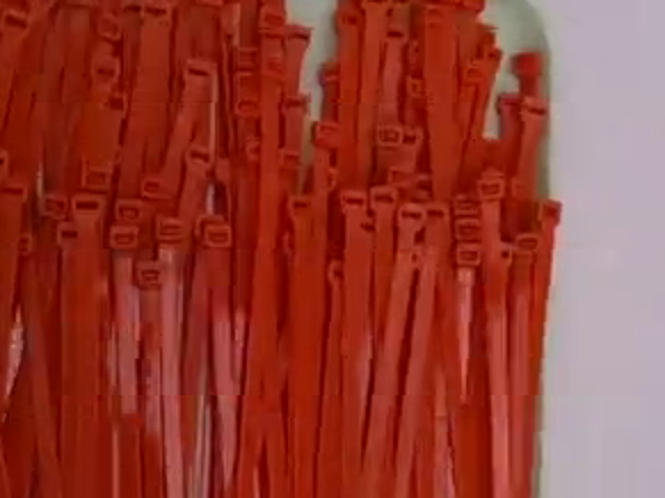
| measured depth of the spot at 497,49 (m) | 0.333 |
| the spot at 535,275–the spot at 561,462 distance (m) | 0.072 |
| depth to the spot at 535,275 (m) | 0.318 |
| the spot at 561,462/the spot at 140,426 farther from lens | spot at 561,462 |
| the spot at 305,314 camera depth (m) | 0.289 |
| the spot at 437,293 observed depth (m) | 0.310 |
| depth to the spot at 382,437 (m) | 0.296 |
